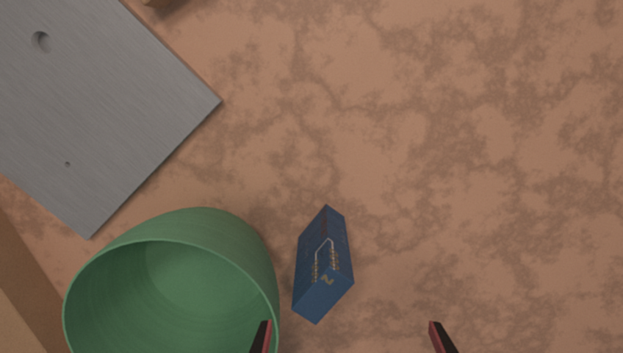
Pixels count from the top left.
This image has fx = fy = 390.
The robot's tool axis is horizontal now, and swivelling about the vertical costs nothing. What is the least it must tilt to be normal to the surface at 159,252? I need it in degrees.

90

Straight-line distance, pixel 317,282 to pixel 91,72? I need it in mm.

195

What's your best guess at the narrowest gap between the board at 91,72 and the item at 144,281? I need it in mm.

24

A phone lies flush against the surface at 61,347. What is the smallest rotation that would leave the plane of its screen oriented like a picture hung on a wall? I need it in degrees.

0

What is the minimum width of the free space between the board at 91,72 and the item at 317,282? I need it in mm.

103

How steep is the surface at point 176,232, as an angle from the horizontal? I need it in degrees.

88

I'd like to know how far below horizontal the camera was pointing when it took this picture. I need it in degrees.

71

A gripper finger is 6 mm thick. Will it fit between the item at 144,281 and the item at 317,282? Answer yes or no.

yes

